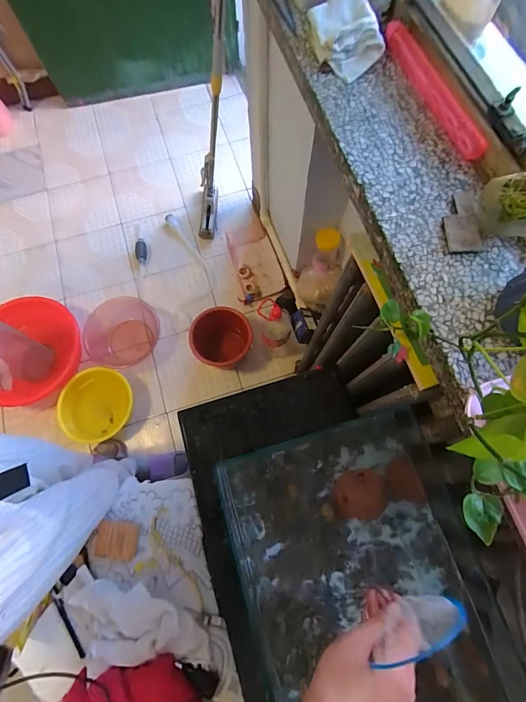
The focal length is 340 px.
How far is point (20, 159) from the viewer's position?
1.51m

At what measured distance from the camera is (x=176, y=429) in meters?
1.24

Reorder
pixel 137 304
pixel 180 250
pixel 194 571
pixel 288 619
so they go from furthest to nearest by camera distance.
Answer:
pixel 180 250 → pixel 137 304 → pixel 194 571 → pixel 288 619

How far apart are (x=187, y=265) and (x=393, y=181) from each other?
107.6cm

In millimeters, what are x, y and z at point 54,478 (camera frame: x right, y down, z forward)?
(-449, 274, 725)

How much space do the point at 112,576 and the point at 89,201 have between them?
1.42m

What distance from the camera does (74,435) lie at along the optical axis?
1.20 metres

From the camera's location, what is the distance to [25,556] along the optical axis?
0.46 m

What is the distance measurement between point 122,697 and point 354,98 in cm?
102.6

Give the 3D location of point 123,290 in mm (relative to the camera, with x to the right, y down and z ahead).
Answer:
(-576, -250, 1385)

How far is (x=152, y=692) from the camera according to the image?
55.6cm

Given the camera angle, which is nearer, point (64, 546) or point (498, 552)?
point (498, 552)

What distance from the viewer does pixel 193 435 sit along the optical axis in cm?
71.1

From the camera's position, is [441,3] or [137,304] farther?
[137,304]

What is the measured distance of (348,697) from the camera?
0.28 m

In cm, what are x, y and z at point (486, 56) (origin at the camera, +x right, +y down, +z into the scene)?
(36.4, -48.1, 54.8)

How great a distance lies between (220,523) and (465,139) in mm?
760

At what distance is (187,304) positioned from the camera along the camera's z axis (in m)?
1.37

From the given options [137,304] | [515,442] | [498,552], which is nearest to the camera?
[515,442]

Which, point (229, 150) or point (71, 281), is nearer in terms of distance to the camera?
point (71, 281)

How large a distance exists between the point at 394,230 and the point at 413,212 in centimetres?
3.9

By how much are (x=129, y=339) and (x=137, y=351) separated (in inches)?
2.63

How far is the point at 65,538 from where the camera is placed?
54.7 cm
